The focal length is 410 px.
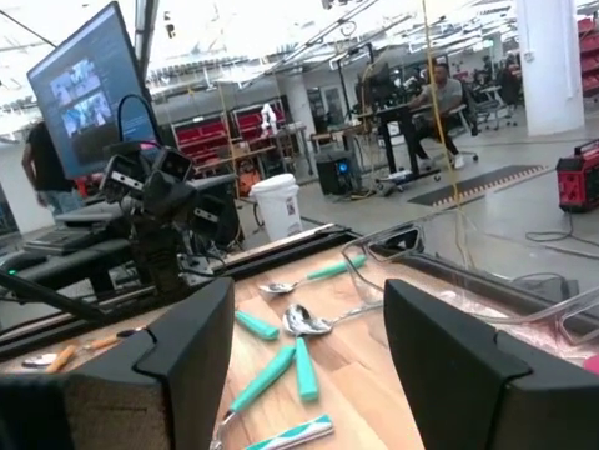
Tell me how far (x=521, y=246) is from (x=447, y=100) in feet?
10.378

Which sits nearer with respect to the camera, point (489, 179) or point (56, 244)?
point (56, 244)

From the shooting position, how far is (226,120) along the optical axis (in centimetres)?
532.1

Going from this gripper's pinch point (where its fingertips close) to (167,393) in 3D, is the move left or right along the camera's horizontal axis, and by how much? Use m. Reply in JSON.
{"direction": "left", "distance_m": 0.024}

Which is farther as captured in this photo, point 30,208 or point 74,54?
point 30,208

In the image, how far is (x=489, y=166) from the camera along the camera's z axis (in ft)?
15.776

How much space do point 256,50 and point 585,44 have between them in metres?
4.449

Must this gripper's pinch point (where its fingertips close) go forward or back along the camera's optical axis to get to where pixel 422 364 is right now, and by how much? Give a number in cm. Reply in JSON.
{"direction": "back", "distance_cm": 2.1}

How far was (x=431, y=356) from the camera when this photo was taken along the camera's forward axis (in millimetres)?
84

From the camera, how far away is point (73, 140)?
1413mm

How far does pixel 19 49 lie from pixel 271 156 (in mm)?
3363

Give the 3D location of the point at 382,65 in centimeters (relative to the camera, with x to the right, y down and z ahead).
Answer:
(94.7, -183.1, 471.4)

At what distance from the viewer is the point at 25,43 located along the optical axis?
15.101 ft

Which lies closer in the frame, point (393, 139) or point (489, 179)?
point (489, 179)

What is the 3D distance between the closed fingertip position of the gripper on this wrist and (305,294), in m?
0.545

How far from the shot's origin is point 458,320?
0.265 ft

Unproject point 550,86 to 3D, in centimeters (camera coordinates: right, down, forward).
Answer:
(314.8, -173.3, 525.4)

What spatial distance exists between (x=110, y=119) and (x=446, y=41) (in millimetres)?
5565

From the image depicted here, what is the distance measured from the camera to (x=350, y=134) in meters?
5.369

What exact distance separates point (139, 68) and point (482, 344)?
3.931 feet

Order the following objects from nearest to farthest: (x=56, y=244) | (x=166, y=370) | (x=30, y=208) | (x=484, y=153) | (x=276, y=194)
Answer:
1. (x=166, y=370)
2. (x=56, y=244)
3. (x=276, y=194)
4. (x=30, y=208)
5. (x=484, y=153)

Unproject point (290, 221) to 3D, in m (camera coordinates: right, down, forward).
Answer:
(-0.098, -0.030, 3.983)

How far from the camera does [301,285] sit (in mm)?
684

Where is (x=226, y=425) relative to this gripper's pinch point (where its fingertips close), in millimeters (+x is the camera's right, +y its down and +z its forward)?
(-74, 175, 275)

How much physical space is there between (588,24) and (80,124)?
22.092 feet

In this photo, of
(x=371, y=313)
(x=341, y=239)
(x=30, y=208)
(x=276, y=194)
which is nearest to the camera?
(x=371, y=313)

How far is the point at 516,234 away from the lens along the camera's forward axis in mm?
2843
